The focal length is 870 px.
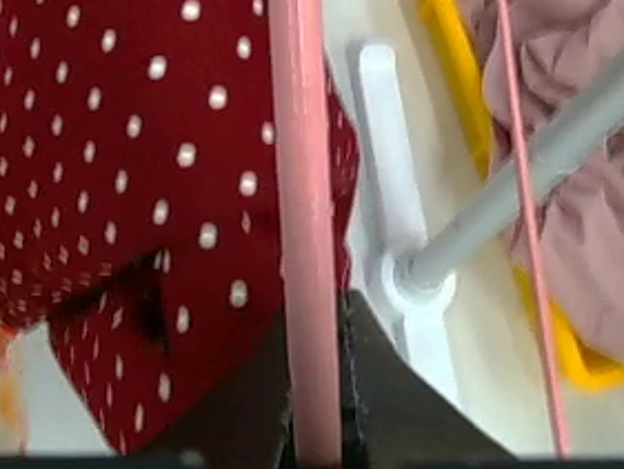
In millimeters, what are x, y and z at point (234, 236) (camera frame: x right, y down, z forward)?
(-14, 0, 163)

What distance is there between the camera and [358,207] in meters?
0.62

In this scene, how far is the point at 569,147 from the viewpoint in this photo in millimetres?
359

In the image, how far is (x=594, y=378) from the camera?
21.91 inches

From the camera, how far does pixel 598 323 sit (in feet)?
1.78

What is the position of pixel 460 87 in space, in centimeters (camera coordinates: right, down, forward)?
(11.1, -10.9, 63.7)

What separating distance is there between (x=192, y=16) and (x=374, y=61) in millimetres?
492

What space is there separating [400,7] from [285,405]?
2.059ft

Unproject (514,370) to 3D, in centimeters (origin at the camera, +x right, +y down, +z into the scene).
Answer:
(14.2, 9.5, 61.0)

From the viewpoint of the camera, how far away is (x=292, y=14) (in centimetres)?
7.9

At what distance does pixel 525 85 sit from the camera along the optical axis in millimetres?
588

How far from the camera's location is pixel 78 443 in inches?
21.43

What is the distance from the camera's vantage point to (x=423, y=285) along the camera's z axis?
1.864 ft

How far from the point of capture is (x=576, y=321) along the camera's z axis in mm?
544
